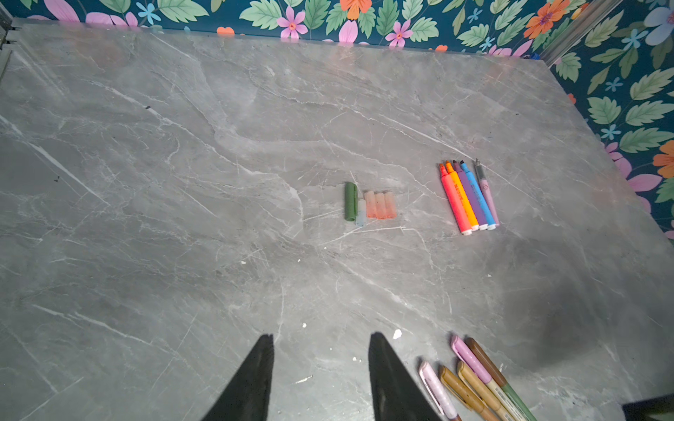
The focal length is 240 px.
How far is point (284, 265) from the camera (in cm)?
30.6
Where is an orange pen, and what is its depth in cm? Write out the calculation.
Position in the image: (448, 164)
Edge pixels: (447, 160), (477, 230)
Span in the image = √((477 − 447)² + (230 − 160)²) = 76 px
Physical span ≈ 12.3 cm
Distance from the camera = focal length × physical span / span in the image = 240 × 12.3 / 76 = 38.8 cm
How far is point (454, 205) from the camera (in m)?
0.388
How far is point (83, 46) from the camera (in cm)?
37.4
